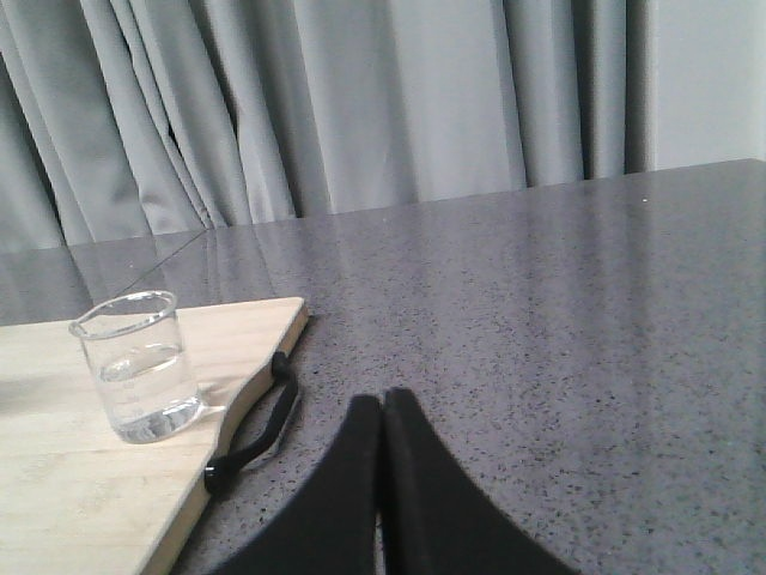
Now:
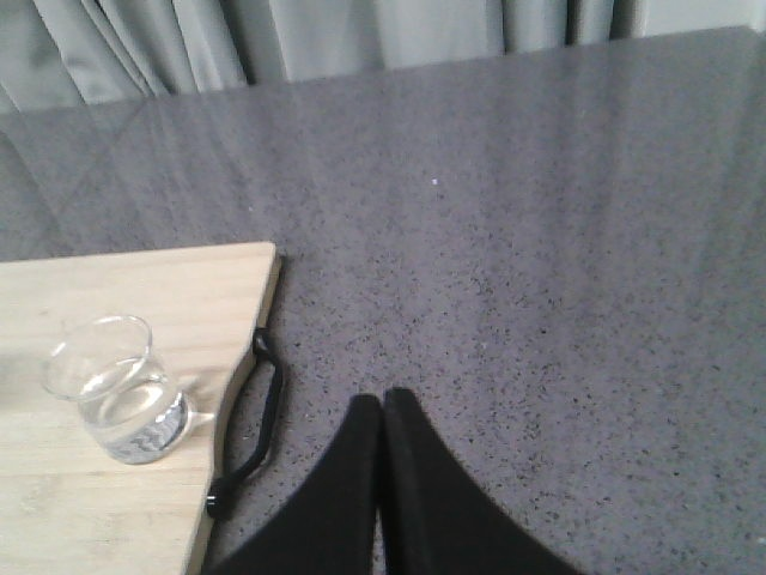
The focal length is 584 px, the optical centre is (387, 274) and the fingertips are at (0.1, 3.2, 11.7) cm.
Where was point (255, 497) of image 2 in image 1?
[256, 482]
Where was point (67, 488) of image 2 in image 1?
[68, 462]
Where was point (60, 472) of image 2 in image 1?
[64, 451]
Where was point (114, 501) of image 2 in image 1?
[112, 469]
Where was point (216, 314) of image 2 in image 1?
[240, 343]
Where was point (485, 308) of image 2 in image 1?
[504, 341]
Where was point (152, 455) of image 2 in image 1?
[159, 436]
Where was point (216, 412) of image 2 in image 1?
[226, 406]
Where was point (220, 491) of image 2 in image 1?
[220, 466]
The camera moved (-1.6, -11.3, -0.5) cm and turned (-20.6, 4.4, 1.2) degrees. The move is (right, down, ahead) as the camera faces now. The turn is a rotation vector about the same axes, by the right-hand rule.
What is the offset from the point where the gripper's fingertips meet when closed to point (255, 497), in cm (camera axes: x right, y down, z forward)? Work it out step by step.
In image 1: (256, 482)
Lens distortion: small
With the camera's turn undone = (256, 482) rotated by (20.6, -4.4, -1.2) degrees = (219, 269)
Parallax in y = 269 - 497 = -228 px
Pixels from centre = 269 - 274 = -5 px
Depth = (focal length * move down - pixels from centre * move ahead) / parallax = (584 * (-11.3) - (-5) * (-0.5)) / (-228) = (-6599.2 - 2.5) / (-228) = -6601.7 / (-228) = 29.0 cm
Right of the camera = (x - centre x) * depth / focal length = (255 - 387) * 29.0 / 584 = -6.6 cm
Down from the camera = (y - centre y) * depth / focal length = (497 - 274) * 29.0 / 584 = 11.1 cm
Offset = (right, down, depth) - fingertips = (-6.6, 11.1, 29.0) - (0.1, 3.2, 11.7) = (-6.7, 7.9, 17.3) cm
If I closed now, would that point be between the fingertips? no
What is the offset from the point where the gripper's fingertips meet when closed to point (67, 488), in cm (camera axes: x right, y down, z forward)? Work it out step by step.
In image 1: (68, 462)
Lens distortion: small
With the camera's turn undone = (68, 462) rotated by (20.6, -4.4, -1.2) degrees = (27, 256)
Parallax in y = 256 - 488 = -232 px
Pixels from centre = 256 - 274 = -18 px
Depth = (focal length * move down - pixels from centre * move ahead) / parallax = (584 * (-11.3) - (-18) * (-0.5)) / (-232) = (-6599.2 - 9) / (-232) = -6608.2 / (-232) = 28.5 cm
Right of the camera: about -15.4 cm
Down from the camera: about 10.3 cm
Offset = (right, down, depth) - fingertips = (-15.4, 10.3, 28.5) - (0.1, 3.2, 11.7) = (-15.5, 7.1, 16.8) cm
If I closed now, would that point be between the fingertips? no
